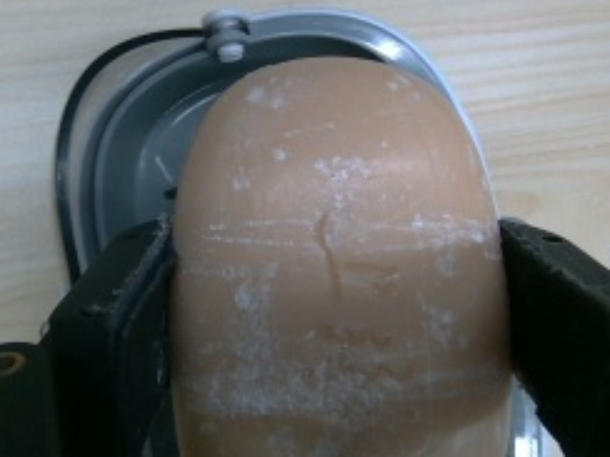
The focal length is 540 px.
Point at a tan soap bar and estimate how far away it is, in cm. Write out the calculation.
Pixel: (341, 305)
Endpoints: (173, 290), (503, 290)
Apparent size = 503 − 173 = 330 px
Actual size ≈ 4.9 cm
Distance = focal length × actual size / apparent size = 540 × 4.9 / 330 = 8.0 cm
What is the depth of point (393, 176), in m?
0.078
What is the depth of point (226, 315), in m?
0.076
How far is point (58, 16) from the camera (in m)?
0.155
